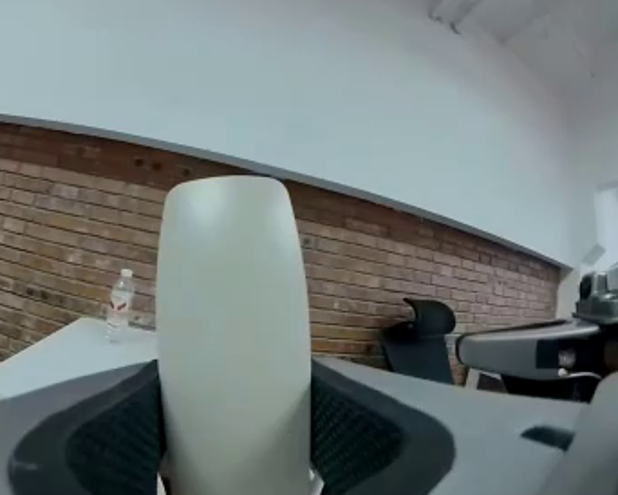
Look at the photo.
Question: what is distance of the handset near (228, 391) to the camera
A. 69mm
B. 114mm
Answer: A.

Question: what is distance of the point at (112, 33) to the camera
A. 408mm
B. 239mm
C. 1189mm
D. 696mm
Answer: D.

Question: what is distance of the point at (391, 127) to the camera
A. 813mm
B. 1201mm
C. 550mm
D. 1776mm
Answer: B.

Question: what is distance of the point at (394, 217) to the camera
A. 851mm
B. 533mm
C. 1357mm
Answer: C.

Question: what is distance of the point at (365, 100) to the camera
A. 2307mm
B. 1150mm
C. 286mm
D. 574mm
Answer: B.

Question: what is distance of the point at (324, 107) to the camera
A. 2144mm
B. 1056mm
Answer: B.

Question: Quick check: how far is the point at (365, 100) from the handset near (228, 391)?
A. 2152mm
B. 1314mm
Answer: B.

